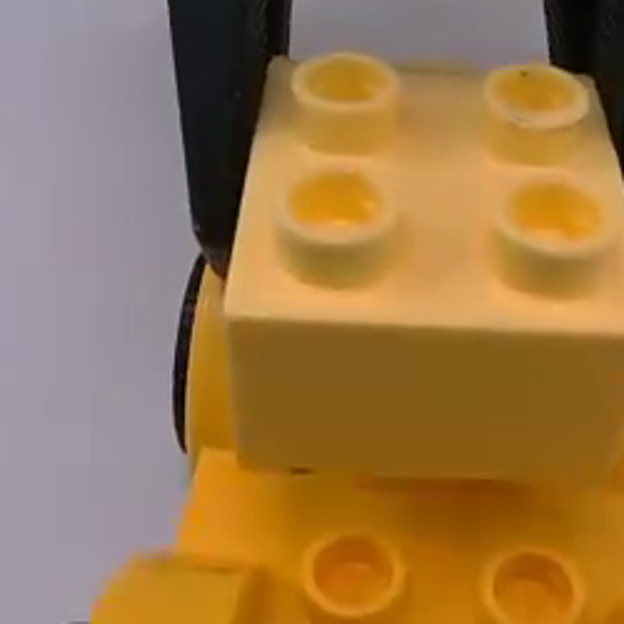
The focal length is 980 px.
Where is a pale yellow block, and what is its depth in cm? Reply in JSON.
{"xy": [443, 383], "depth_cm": 8.0}
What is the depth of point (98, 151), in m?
0.166
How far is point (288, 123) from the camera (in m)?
0.090
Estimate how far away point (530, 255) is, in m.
0.077
